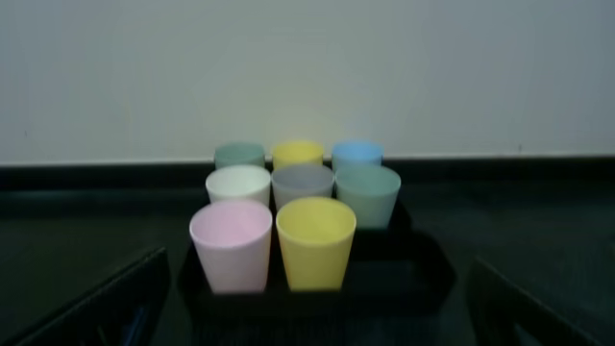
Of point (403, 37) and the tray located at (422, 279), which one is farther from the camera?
point (403, 37)
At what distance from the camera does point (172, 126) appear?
48.9 cm
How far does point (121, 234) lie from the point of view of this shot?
41.5 cm
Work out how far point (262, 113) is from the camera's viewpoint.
48.1 cm
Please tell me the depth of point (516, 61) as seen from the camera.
47.6 cm
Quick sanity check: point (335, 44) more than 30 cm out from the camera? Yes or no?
yes
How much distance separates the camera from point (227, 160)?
41.4 cm
